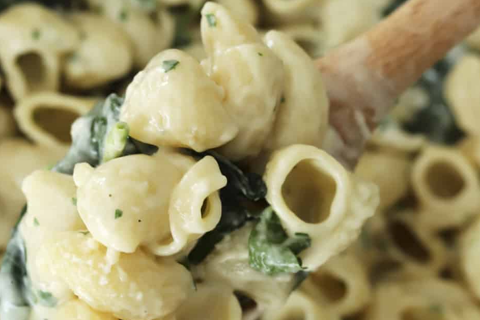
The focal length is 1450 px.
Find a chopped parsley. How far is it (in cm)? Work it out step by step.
Location: (275, 247)
Edges: (256, 221), (295, 272)
Apparent size = √((295 - 256)² + (272 - 221)²) = 64 px
True size ≈ 1.3 cm
Distance = focal length × true size / apparent size = 1450 × 1.3 / 64 = 29.5 cm
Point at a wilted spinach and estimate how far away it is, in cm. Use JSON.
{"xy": [14, 267], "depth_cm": 33.6}
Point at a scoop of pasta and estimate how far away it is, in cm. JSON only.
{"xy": [177, 218], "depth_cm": 29.6}
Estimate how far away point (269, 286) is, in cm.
32.0
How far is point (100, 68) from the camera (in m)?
0.41
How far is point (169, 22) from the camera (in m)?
0.43
